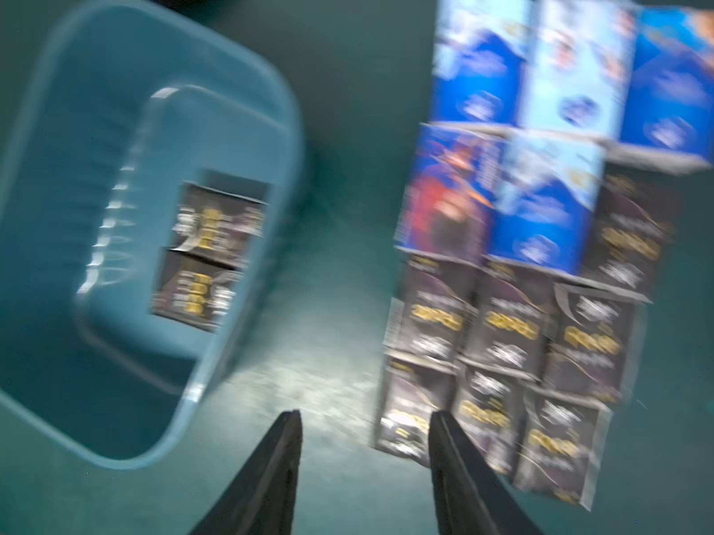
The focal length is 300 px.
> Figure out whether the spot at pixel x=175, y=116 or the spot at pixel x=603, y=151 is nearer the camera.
The spot at pixel x=603, y=151 is nearer the lens.
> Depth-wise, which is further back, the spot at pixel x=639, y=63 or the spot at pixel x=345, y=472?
Probably the spot at pixel x=345, y=472.
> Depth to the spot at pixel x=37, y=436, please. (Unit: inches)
Roughly 10.3 inches from the viewpoint.
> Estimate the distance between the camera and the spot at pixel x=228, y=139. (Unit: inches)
The camera is 9.1 inches from the spot at pixel x=228, y=139.
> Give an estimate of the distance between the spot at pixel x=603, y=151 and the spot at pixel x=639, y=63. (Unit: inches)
It comes to 2.1 inches.
